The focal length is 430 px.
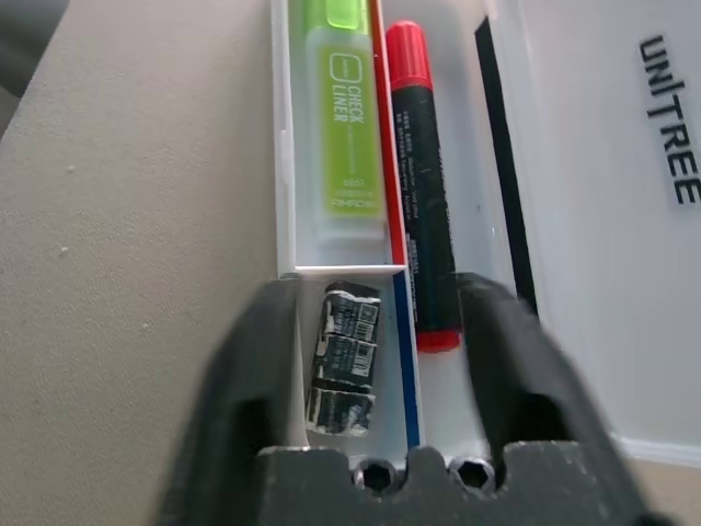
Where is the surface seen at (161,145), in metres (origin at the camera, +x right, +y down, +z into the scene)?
(-0.061, -0.039, 0.142)

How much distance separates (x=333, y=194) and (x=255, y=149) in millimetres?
34

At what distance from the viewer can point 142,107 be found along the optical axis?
0.471 feet

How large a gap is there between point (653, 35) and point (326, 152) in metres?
0.101

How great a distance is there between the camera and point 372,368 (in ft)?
0.417

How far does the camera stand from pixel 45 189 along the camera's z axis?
13.0 cm

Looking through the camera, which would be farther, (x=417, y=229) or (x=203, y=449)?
(x=417, y=229)

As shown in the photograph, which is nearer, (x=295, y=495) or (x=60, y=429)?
(x=295, y=495)

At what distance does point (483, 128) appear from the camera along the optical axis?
172mm

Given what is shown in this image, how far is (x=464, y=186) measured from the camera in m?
0.164

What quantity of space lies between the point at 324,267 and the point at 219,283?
3.4cm

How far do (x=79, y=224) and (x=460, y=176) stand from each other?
132mm

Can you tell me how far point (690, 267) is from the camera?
0.111m

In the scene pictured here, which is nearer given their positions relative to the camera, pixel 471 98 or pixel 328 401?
pixel 328 401

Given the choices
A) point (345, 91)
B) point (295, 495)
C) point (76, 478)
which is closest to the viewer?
point (295, 495)

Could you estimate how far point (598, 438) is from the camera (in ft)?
0.254

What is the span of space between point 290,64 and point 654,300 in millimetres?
138

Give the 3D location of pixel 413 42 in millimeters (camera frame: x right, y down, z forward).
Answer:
(26, -82, 160)

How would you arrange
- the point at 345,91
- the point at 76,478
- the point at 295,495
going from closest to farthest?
1. the point at 295,495
2. the point at 76,478
3. the point at 345,91

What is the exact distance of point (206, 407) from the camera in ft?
0.295

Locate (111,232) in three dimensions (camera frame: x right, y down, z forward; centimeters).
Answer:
(-7.2, -0.9, 13.2)

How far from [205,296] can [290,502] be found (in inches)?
3.27

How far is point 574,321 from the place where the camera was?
13.8cm
